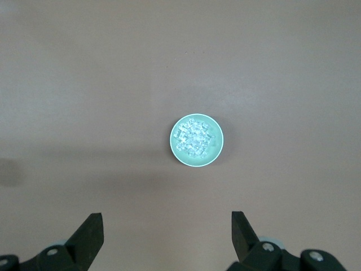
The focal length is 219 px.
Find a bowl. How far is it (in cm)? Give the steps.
Location: (197, 140)
Edge pixels: (170, 140), (223, 140)
Apparent size = 223 − 170 = 53 px
True size ≈ 13.6 cm
Distance = focal length × true size / apparent size = 219 × 13.6 / 53 = 56.2 cm
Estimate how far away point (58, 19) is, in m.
0.583
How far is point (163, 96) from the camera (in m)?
0.594
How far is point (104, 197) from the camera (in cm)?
62.3
